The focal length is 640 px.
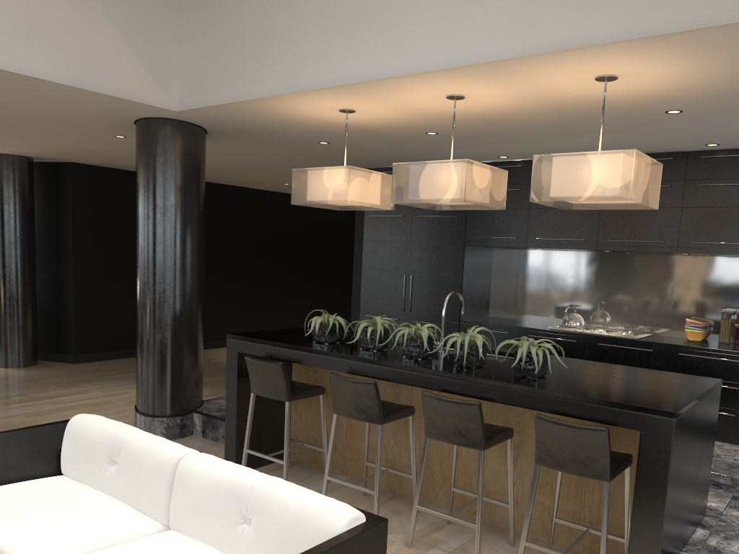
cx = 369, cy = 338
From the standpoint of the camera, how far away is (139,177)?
5.40 m

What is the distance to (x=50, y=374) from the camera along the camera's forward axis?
26.5ft

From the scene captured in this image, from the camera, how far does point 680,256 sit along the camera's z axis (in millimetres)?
6292

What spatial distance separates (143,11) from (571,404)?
13.3ft

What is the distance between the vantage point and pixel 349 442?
4.86 metres

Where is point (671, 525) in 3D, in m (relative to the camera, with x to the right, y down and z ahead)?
(1.47, 0.91, 3.10)

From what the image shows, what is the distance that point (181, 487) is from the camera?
2746 millimetres

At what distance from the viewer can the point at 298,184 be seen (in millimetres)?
4606

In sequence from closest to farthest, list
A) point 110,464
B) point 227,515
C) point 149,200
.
point 227,515 < point 110,464 < point 149,200

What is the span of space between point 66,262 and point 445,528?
6904 mm

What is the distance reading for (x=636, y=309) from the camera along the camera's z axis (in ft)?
21.6

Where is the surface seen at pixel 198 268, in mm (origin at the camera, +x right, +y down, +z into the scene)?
(-1528, -621, 5704)

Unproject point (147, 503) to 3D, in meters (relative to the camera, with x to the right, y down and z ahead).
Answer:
(-1.01, 0.75, 2.89)

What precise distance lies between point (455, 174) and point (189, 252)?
2706mm

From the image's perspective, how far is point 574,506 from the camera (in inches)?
150

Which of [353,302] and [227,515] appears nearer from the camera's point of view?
[227,515]

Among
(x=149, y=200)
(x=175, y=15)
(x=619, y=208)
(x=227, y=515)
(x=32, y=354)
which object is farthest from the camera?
(x=32, y=354)

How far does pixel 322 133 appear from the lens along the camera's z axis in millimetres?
5564

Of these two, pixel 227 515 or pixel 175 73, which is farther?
pixel 175 73

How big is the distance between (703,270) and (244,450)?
4.66 metres

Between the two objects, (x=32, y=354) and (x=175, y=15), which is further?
(x=32, y=354)

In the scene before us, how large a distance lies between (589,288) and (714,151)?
186cm

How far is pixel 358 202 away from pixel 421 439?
171 cm
